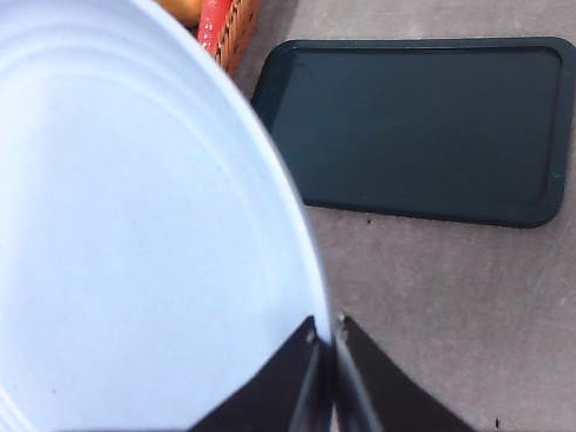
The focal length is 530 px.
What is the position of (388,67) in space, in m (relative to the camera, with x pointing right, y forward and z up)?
(0.087, 0.454, 0.127)

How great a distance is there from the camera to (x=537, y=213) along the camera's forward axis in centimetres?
35.6

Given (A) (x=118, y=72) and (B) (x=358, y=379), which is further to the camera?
(A) (x=118, y=72)

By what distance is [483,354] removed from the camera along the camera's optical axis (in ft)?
1.097

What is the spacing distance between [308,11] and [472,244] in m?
0.290

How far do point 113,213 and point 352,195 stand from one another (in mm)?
262

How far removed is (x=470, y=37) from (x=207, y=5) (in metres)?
0.235

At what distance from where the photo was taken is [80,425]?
0.627ft

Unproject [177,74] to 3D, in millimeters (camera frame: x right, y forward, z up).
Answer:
(-29, 145, 37)

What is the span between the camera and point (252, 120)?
0.403ft

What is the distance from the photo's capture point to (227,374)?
16.2 centimetres

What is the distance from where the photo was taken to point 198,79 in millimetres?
140

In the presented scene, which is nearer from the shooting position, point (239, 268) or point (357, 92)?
point (239, 268)

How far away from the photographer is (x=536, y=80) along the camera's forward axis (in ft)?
1.317

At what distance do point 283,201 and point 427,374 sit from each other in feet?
0.847

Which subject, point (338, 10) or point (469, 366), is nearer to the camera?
point (469, 366)

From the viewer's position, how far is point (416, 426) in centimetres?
8.0

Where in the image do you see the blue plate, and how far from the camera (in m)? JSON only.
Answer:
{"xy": [96, 230], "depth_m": 0.177}
